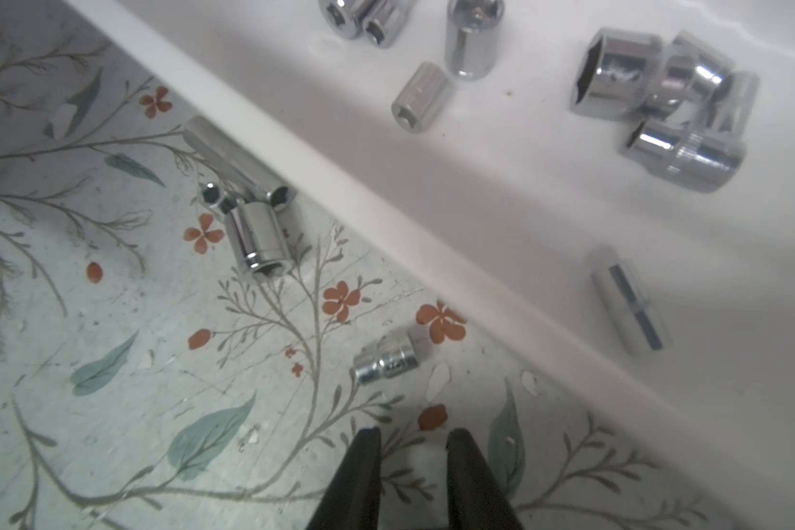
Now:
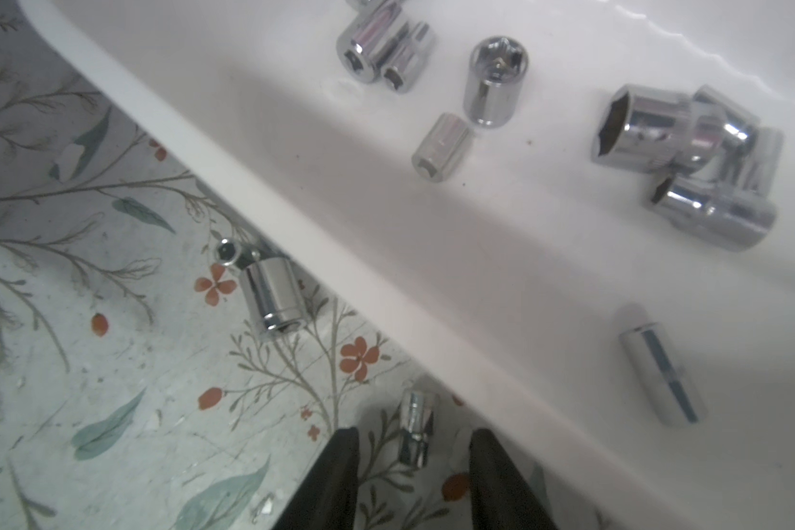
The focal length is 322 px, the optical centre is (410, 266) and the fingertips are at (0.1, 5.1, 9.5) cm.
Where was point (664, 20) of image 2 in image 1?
out of view
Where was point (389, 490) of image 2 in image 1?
[368, 421]
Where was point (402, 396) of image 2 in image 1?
[381, 336]
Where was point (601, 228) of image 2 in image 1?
[577, 175]
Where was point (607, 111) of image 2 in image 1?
[584, 60]
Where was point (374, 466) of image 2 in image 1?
[354, 399]
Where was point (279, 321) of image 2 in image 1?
[261, 260]
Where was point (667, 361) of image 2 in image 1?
[633, 294]
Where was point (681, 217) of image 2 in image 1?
[653, 160]
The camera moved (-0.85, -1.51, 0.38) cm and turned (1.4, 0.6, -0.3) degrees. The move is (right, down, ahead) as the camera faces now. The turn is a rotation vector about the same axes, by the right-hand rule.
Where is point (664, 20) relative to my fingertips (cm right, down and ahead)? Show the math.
Match in image 1: out of view, so can't triangulate
Depth ≈ 12.0 cm
Right of the camera ≈ 9.5 cm
Down from the camera ≈ -8.6 cm
From the fingertips = (right, down, depth) − fingertips = (9.5, -8.6, 12.0) − (0.1, 5.1, 9.5) = (9.4, -13.7, 2.5) cm
Would closing now pinch that exact spot? no
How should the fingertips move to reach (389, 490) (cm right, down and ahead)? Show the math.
Match in image 1: (368, 421)
Lens distortion: small
Without the rotation = (368, 421) rotated by (-1.4, -0.6, 0.3) degrees = (363, 431)
Shift in y = 431 − 490 = -59 px
Pixels from centre = 431 − 266 = 165 px
Depth = (focal length × move down − pixels from centre × move ahead) ÷ shift = (322 × (-1.51) − 165 × 0.38) ÷ (-59) = (-486.22 − 62.7) ÷ (-59) = -548.92 ÷ (-59) = 9.3 cm
Right of the camera ≈ -0.6 cm
Down from the camera ≈ 6.1 cm
From the fingertips = (right, down, depth) − fingertips = (-0.6, 6.1, 9.3) − (0.1, 5.1, 9.5) = (-0.7, 1.0, -0.2) cm
Would closing now pinch that exact spot? yes
